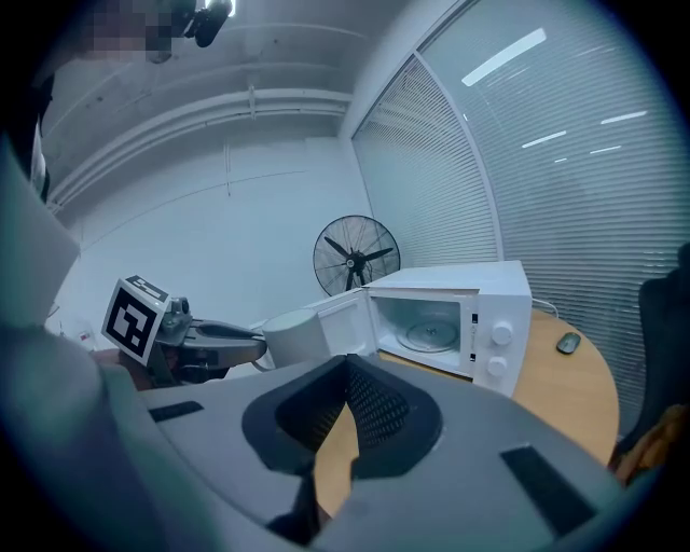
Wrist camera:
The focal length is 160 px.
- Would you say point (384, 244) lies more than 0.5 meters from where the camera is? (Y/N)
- Y
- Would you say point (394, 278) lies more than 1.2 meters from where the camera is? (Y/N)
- N
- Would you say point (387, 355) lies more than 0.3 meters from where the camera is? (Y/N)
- Y
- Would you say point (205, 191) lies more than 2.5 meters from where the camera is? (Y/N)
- N
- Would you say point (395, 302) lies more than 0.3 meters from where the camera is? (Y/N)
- Y
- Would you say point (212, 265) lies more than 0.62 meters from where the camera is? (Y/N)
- Y
